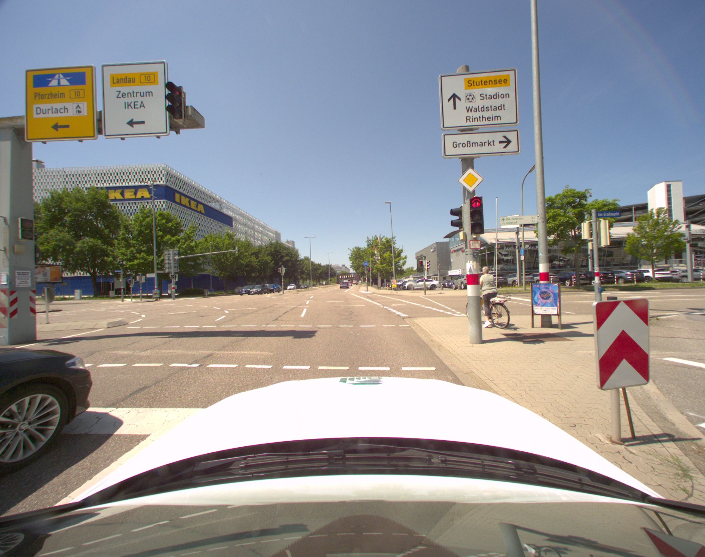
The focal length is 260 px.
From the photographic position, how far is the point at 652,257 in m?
24.0

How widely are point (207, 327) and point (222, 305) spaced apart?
9839 mm

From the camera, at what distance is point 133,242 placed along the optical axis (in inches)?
1655

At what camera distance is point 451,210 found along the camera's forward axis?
20.9 ft

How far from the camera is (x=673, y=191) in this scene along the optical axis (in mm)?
73963

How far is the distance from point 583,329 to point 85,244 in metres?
60.1

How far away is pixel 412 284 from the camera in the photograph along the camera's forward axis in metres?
32.4

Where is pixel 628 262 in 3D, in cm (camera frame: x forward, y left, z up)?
(4357, -4481, 238)

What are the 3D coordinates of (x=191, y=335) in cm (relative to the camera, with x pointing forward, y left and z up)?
(748, 469, -163)

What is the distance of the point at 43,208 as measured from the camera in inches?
1710

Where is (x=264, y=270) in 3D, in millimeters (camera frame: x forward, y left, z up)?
(68396, 24072, 1714)

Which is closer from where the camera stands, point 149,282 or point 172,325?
point 172,325

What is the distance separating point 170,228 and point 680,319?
191 ft

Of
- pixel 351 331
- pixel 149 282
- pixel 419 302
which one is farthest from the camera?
pixel 149 282

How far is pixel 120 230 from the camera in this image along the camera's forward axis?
4996 cm

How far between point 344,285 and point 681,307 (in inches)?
1897

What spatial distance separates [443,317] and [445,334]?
2.95 metres

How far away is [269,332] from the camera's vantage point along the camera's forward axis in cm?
759

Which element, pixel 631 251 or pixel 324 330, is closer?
pixel 324 330

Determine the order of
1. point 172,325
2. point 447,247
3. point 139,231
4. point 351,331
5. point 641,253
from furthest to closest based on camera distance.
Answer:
1. point 447,247
2. point 139,231
3. point 641,253
4. point 172,325
5. point 351,331

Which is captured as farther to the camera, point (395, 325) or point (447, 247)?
point (447, 247)

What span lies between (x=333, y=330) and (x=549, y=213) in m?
21.5

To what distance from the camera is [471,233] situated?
5095 cm
